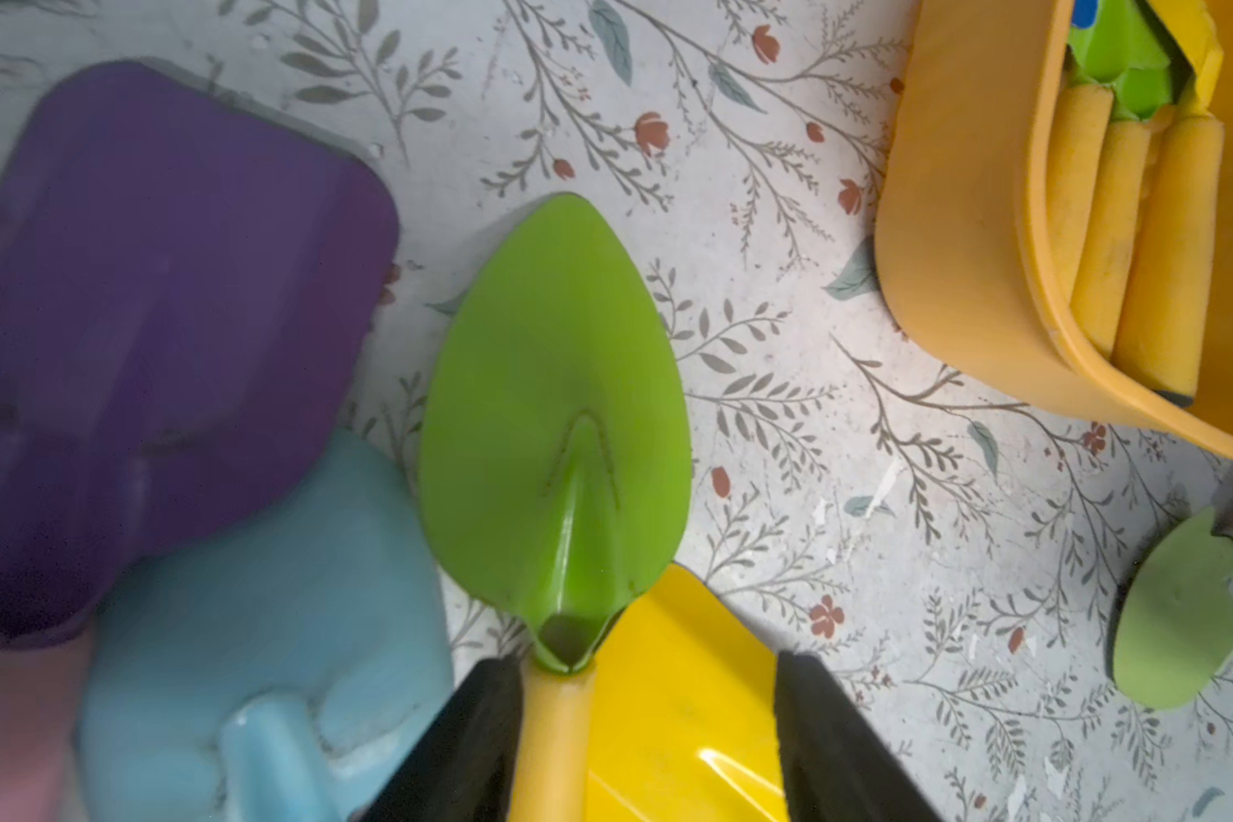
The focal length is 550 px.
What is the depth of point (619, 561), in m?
0.14
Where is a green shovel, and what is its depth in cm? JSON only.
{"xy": [556, 427], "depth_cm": 13.2}
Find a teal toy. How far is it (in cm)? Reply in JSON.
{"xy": [271, 681], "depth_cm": 11.4}
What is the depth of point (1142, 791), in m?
0.26
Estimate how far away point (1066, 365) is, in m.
0.14
